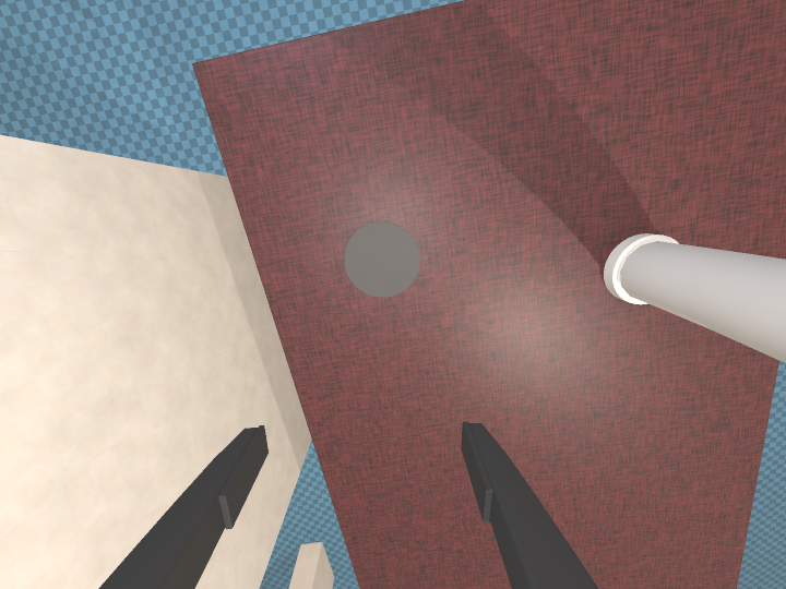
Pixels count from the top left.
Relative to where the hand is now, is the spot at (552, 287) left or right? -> Right
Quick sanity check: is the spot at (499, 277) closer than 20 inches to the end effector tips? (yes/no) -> Yes
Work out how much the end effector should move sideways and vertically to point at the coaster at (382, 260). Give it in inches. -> Right 0.1 inches; up 0.7 inches
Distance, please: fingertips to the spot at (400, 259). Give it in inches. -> Approximately 11.5 inches
